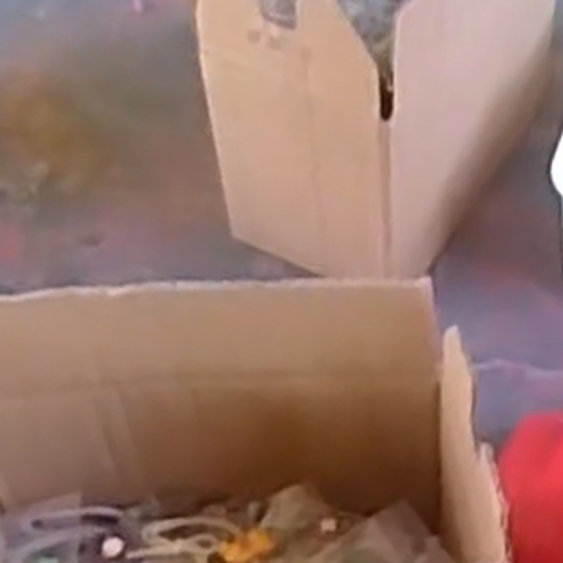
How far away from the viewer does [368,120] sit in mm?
732

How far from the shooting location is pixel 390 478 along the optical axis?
2.182 feet

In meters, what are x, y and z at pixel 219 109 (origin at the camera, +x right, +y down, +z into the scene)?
(-0.036, -0.103, 0.810)

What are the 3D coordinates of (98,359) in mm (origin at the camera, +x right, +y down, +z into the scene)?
(-81, 35, 607)

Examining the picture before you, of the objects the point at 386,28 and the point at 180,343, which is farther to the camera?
the point at 386,28

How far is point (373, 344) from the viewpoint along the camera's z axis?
59.1 cm

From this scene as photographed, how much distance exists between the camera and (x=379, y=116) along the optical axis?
728mm

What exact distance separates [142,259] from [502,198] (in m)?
0.24

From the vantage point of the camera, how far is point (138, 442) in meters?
0.65

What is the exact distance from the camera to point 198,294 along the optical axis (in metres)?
0.58

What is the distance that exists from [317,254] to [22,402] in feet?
0.92

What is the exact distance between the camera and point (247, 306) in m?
0.58

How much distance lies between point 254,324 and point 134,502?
0.14m

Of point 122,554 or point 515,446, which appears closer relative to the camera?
point 122,554

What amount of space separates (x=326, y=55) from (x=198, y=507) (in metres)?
0.25

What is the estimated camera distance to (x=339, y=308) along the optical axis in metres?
0.58

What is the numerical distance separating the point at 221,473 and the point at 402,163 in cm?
21.1

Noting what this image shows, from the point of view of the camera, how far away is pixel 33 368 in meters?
0.61

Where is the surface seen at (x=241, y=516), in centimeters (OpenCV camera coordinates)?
(-1.9, 11.5, 65.9)
